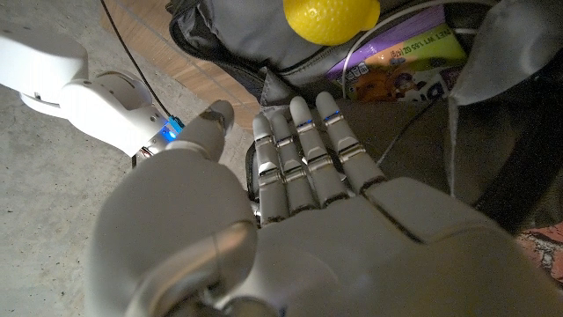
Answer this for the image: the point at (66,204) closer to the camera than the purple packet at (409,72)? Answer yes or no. No
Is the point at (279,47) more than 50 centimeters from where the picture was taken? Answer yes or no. No
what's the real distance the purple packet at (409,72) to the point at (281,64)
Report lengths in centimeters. About 16.9 centimeters
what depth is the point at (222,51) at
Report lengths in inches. About 10.6 inches
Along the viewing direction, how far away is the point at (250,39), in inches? About 10.4 inches
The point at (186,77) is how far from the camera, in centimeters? About 67.6 centimeters
